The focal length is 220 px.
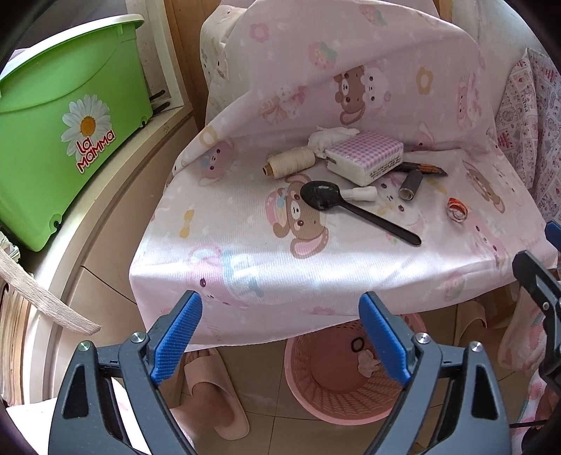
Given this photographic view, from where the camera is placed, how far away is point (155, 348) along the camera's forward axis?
6.1cm

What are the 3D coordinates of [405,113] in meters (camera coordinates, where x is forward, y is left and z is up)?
(0.201, -0.154, 0.148)

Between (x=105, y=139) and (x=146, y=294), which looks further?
(x=105, y=139)

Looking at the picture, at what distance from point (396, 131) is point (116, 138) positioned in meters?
0.460

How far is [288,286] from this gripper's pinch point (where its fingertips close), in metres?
0.019

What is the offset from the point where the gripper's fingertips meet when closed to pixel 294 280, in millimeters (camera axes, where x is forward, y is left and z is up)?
(18, -11, 2)

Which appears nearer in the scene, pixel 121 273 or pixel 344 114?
pixel 344 114

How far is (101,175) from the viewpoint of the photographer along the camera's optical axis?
0.867 feet

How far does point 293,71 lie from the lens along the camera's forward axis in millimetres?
154

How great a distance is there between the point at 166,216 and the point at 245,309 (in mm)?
127

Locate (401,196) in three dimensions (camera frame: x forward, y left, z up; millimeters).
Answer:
(183, -119, 36)

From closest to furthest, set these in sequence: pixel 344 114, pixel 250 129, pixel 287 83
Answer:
pixel 287 83 < pixel 344 114 < pixel 250 129

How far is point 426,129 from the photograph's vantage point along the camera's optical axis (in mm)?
208

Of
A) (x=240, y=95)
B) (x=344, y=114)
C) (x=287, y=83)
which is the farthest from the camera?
(x=344, y=114)

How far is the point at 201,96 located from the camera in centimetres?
51.7

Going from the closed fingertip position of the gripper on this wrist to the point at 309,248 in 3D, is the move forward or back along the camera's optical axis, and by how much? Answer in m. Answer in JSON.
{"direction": "forward", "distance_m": 0.033}

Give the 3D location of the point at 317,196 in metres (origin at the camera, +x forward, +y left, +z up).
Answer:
(0.190, -0.034, 0.034)

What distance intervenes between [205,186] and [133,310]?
0.268 meters

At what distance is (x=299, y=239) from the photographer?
0.557 feet

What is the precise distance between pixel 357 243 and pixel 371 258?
1.7 centimetres

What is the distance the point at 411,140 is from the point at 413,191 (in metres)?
0.100

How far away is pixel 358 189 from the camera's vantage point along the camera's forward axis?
18.6 cm

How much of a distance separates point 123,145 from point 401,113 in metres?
0.480

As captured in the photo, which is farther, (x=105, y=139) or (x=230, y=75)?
(x=105, y=139)

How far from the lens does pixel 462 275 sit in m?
0.131

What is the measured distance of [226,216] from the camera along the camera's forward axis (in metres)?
0.193

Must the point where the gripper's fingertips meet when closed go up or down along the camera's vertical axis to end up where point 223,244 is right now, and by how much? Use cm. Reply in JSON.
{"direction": "up", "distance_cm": 2.6}
